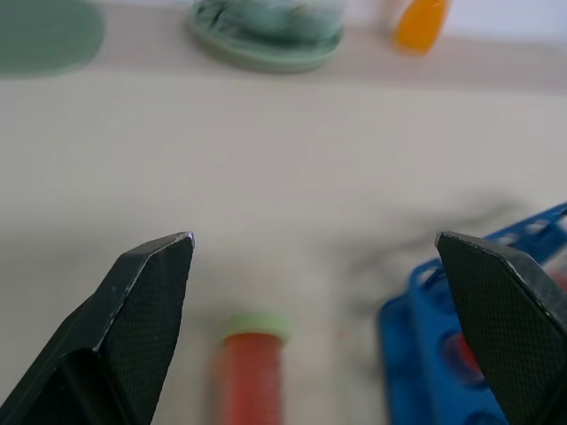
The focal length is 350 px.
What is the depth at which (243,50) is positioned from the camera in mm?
409

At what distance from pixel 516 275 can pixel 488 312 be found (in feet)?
0.042

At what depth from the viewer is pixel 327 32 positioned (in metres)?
0.431

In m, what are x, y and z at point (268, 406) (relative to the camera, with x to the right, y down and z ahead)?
(-0.007, 0.087, 0.154)

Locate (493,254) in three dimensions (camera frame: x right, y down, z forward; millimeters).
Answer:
(45, 9, 75)

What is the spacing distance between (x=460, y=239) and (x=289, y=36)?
37.7cm

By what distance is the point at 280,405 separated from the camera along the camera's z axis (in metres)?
0.160

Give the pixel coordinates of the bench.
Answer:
[267, 150]

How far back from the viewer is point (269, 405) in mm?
155

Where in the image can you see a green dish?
(267, 36)

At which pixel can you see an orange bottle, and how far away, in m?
[421,21], 0.509 m

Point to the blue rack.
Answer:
[443, 355]

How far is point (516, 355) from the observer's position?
6.7cm

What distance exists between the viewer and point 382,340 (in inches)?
8.26

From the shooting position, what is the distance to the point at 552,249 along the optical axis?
225 mm

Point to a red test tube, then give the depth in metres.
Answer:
(250, 376), 0.160 metres

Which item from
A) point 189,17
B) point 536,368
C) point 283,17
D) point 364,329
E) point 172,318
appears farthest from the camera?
point 189,17

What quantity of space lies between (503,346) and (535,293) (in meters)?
0.015

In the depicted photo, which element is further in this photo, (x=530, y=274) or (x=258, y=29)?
(x=258, y=29)

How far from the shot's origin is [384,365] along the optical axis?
0.658 ft

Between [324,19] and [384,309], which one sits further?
[324,19]

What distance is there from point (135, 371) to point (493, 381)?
7.4 cm
